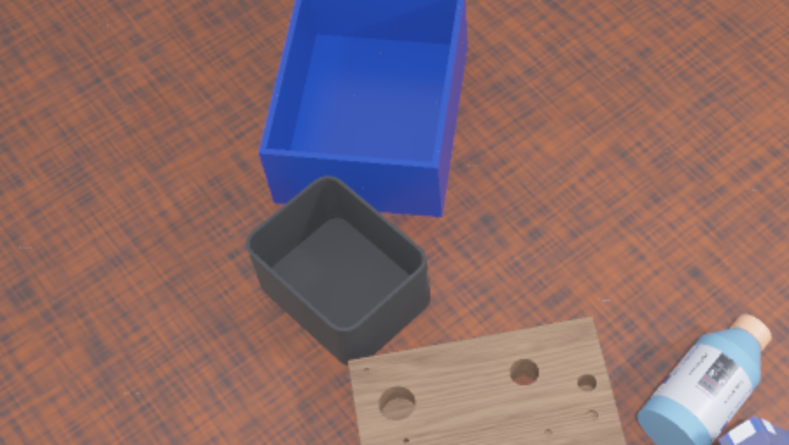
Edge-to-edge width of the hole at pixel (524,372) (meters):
0.022 meters
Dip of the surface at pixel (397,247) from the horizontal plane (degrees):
90°
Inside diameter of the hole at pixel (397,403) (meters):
0.028 meters
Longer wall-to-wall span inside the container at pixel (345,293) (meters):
0.115 meters
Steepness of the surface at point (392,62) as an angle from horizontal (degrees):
0°
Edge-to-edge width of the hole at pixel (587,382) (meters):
0.015 meters
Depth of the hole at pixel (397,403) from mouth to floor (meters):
0.022 meters
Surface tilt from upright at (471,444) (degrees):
90°
